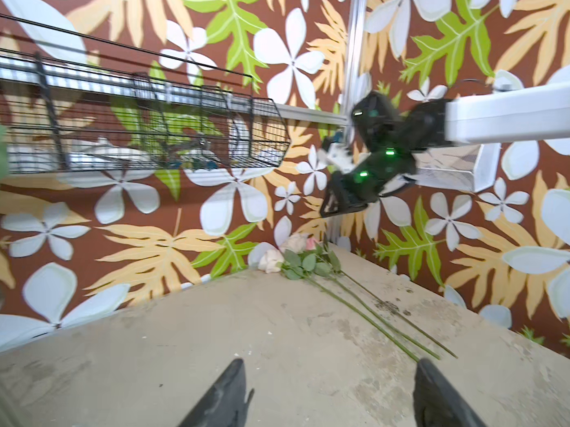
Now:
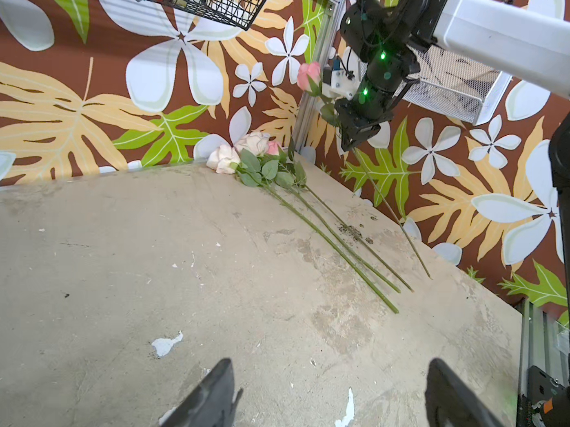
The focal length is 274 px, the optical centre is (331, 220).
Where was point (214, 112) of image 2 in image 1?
[261, 225]
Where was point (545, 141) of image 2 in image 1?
[552, 190]
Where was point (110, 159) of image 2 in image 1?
[189, 277]
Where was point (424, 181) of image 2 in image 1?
[451, 248]
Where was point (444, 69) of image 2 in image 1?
[441, 153]
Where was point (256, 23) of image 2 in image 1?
[287, 156]
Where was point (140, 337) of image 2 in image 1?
hidden
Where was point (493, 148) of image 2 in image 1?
[505, 206]
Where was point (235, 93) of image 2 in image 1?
[277, 208]
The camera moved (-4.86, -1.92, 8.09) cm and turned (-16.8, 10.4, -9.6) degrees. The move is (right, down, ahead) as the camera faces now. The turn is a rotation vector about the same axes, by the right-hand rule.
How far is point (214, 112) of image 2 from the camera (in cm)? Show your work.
Match in image 1: (261, 225)
Lens distortion: small, but non-square pixels can throw off triangulation
Depth ≈ 61.4 cm
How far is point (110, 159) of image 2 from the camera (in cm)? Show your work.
Match in image 1: (189, 277)
Lens distortion: small
With the camera's turn undone = (189, 277) rotated by (16.8, -10.4, 9.6) degrees = (118, 166)
Shift in x = 118 − 110 = 8 px, too small to triangulate
Depth ≈ 50.1 cm
